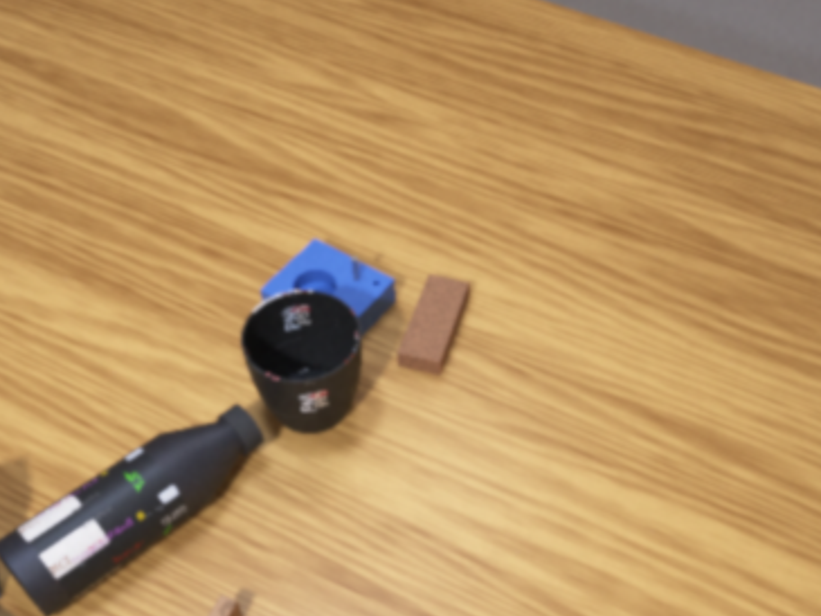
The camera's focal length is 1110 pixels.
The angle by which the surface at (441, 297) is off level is 0°.
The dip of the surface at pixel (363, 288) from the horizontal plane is 4°.
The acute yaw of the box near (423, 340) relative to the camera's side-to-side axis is 73°.
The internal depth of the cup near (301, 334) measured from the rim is 6.7 cm.
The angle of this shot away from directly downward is 41°.
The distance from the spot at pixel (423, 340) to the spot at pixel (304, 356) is 8.0 cm.
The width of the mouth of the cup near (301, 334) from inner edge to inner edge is 7.1 cm.
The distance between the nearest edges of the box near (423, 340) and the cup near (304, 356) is 3.2 cm.
